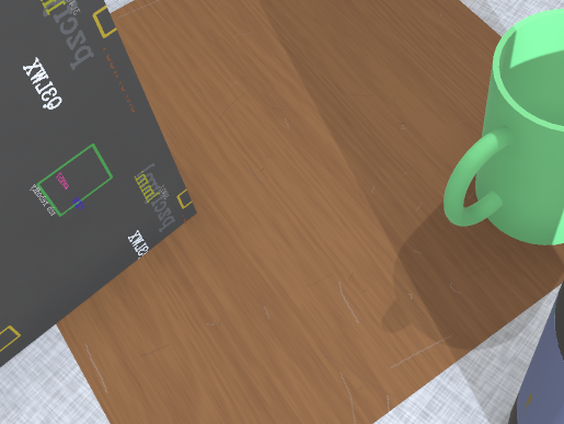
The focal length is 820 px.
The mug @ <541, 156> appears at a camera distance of 0.383 m.
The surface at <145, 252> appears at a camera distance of 0.483 m.
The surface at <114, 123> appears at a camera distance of 0.390 m.
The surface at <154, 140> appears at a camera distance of 0.420 m.
